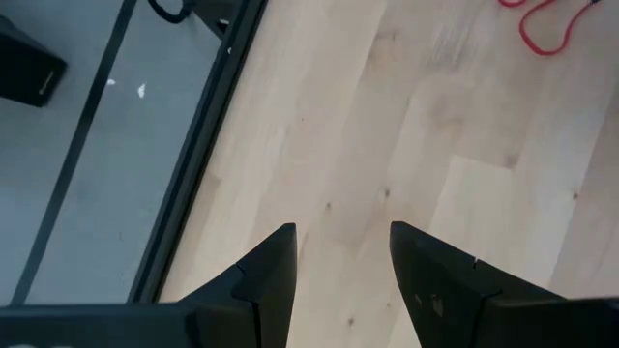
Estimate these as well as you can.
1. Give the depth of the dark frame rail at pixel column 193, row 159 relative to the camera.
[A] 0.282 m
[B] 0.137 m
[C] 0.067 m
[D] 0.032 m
A
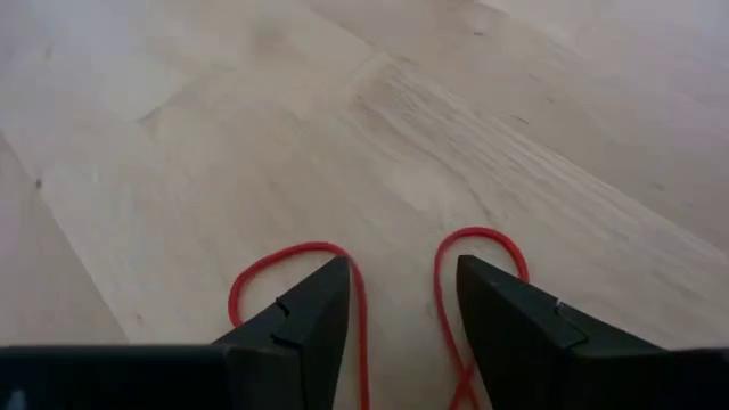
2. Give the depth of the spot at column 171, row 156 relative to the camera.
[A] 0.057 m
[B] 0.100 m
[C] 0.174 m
B
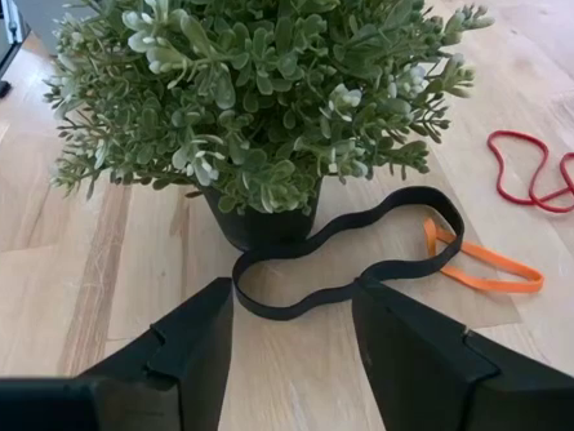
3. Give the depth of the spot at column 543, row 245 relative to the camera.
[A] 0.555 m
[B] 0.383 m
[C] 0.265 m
C
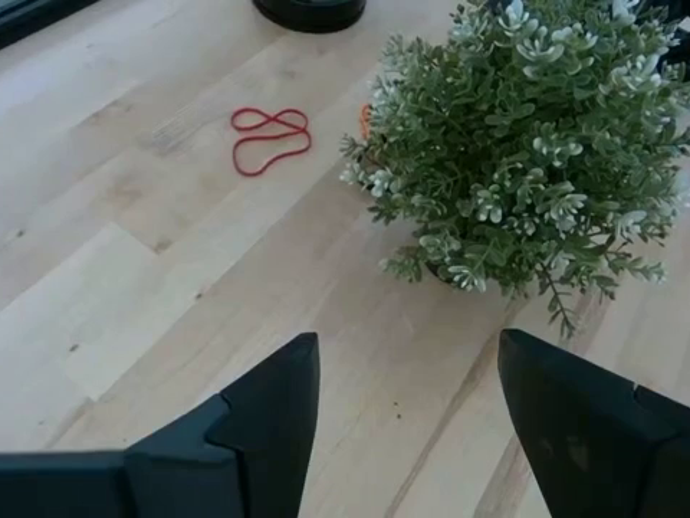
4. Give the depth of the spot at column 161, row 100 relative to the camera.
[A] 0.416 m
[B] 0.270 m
A
